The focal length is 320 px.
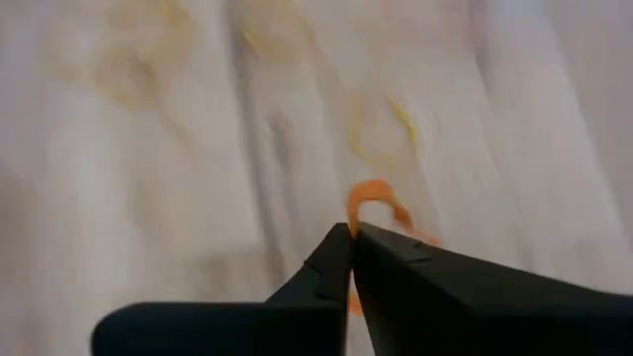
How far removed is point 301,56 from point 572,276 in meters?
0.179

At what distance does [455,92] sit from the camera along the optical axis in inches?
6.79

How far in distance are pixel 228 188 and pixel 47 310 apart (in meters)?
0.112

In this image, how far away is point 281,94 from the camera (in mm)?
178

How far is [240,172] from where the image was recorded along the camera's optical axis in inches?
6.76

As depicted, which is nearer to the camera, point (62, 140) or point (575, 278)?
point (575, 278)

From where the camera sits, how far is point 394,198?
165 millimetres

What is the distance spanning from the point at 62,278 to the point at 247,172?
0.112 meters

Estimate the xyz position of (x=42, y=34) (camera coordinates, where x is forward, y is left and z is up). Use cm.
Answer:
(19.2, 16.7, 8.8)

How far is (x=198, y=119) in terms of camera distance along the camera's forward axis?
0.584ft

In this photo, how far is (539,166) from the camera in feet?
0.537

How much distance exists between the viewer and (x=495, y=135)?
167mm

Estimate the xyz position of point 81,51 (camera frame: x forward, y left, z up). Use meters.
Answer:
(0.189, 0.141, 0.076)

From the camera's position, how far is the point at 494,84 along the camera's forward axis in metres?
0.172

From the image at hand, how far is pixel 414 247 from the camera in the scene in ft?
0.250

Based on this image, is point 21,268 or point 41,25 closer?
point 21,268

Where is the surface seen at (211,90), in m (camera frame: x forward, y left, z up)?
(0.180, 0.060, 0.050)

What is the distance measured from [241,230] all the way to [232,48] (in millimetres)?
104

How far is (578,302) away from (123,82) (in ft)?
0.713

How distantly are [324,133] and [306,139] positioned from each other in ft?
0.035

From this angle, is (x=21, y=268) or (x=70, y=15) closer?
(x=21, y=268)
